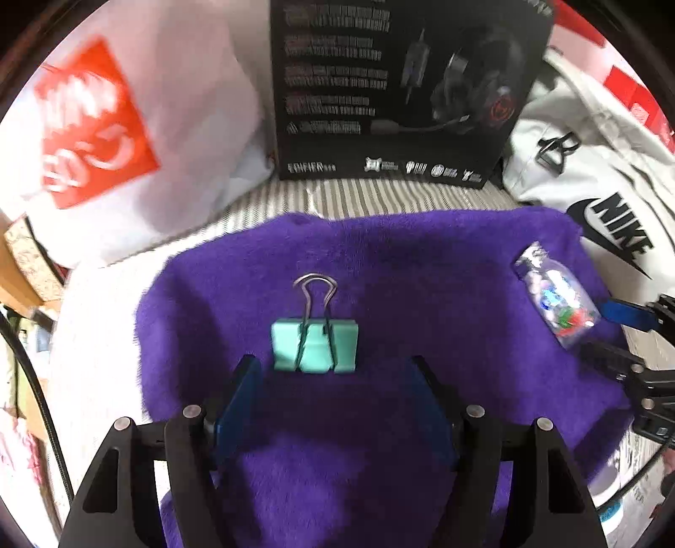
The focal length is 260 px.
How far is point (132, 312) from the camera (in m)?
0.144
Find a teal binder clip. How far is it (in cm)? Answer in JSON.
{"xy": [308, 345], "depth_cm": 12.3}
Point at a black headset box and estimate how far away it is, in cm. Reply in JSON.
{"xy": [385, 88], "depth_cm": 13.7}
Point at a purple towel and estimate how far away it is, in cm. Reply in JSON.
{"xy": [333, 465], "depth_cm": 10.9}
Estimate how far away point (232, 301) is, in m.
0.136
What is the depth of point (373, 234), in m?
0.143
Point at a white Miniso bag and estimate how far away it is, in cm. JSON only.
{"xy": [153, 170], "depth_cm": 10.0}
